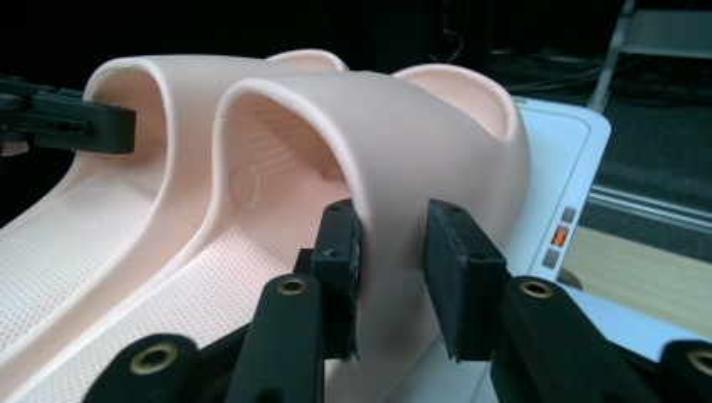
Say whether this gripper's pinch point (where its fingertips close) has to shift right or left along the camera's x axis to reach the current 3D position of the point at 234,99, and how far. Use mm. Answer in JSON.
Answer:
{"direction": "left", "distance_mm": 46}

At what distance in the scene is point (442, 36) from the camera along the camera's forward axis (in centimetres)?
160.9

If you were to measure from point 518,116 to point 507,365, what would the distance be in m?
0.129

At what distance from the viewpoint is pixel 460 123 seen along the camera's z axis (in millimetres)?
128

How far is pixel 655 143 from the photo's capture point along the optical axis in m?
1.342

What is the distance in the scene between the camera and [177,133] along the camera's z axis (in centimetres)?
13.9

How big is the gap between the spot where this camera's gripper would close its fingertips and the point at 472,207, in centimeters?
2.9

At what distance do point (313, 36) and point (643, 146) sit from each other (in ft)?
4.314

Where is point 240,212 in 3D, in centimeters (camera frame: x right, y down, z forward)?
(-4.4, 0.4, 14.0)

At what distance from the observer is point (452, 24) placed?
5.193ft

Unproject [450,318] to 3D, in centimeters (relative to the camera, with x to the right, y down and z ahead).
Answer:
(2.0, 2.5, 7.6)

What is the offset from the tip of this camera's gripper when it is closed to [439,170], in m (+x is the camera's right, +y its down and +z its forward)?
(0.014, -0.015, -0.012)

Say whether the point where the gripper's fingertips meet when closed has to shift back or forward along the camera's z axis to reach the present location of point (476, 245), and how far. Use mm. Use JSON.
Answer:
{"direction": "back", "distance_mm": 39}

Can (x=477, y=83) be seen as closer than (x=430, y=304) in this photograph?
No

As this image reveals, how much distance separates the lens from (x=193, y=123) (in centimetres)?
14.4

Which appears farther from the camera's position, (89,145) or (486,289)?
(89,145)

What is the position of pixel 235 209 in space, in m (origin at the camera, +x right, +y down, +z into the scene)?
(-0.045, 0.003, 0.137)

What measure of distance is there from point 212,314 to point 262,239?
0.036m

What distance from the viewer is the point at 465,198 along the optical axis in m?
0.113

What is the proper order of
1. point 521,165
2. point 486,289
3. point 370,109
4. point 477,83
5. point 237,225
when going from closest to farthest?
point 486,289 < point 370,109 < point 237,225 < point 521,165 < point 477,83

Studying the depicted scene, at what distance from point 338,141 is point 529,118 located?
0.175 m

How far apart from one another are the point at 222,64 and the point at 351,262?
0.144 m

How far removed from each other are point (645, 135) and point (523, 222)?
162.0 cm

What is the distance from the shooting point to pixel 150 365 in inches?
2.18

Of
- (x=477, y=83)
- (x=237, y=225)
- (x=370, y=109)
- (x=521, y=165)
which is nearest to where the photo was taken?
(x=370, y=109)

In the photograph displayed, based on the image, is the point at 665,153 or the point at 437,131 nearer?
the point at 437,131

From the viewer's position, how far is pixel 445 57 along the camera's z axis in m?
1.634
